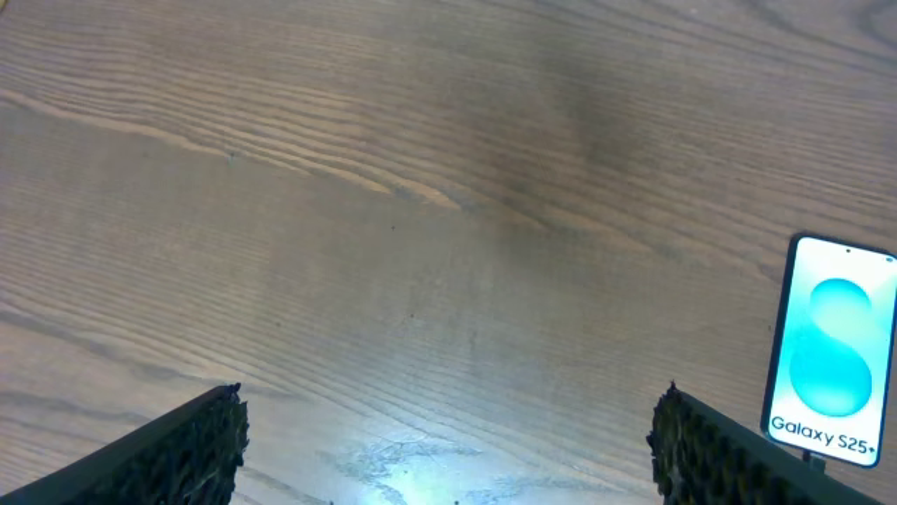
Horizontally, the phone at [833, 344] is offset from the gripper to the right.
In the gripper's forward direction, the gap from the tips to the phone at [833, 344] measures 7.9 inches.
